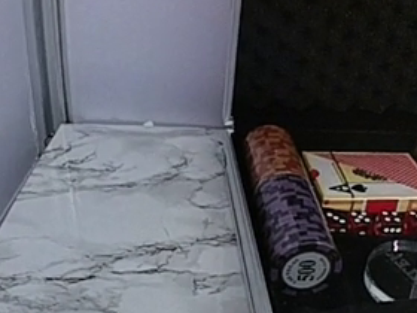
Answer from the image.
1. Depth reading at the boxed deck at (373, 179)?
0.346 meters
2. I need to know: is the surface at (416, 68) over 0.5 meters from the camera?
nope
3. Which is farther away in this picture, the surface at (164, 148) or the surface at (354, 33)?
the surface at (164, 148)
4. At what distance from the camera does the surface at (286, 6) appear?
0.334 meters
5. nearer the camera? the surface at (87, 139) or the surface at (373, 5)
the surface at (373, 5)
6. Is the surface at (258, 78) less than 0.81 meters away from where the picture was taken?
yep
